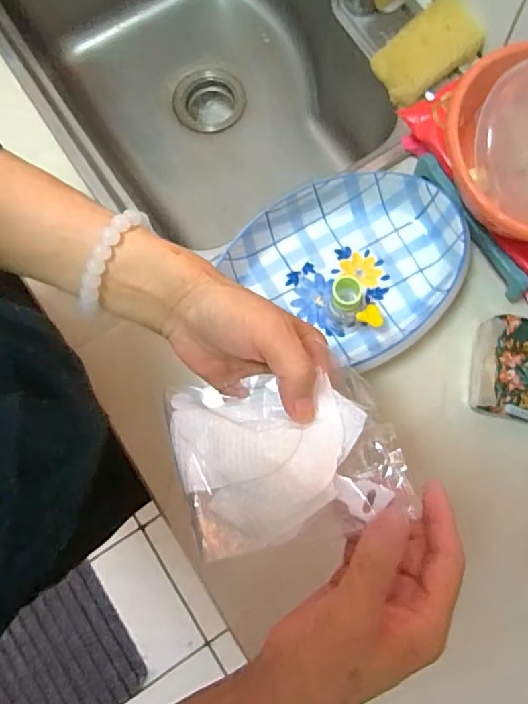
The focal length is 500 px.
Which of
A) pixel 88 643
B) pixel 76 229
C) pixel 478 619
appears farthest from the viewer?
pixel 478 619

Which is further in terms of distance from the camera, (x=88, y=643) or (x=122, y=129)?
(x=122, y=129)

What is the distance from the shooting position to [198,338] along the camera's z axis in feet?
0.99

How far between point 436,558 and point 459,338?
0.914 feet

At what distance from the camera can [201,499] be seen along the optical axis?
0.915ft

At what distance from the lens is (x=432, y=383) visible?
1.559ft

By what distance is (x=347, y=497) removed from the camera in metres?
0.26

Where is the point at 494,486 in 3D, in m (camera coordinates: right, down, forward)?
(0.220, 0.128, 0.452)

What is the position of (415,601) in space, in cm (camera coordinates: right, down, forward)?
(7.5, 12.3, 23.8)

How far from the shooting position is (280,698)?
22.9cm

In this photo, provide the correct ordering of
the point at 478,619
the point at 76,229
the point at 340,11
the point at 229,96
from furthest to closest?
the point at 229,96
the point at 340,11
the point at 478,619
the point at 76,229

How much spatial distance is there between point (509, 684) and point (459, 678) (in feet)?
0.15

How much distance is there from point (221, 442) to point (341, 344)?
0.24m

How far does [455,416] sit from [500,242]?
169 mm

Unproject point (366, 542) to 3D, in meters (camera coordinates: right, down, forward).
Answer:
(0.050, 0.092, 0.237)

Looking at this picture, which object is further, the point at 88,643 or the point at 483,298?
the point at 483,298

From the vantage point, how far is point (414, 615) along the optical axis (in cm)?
23.5

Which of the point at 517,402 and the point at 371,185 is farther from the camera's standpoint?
the point at 371,185

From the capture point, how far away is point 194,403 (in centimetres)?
30.8

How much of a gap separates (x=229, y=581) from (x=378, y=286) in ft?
1.06

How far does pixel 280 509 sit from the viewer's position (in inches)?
10.37

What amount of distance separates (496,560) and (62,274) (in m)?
0.43

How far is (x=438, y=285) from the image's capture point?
47.6 centimetres
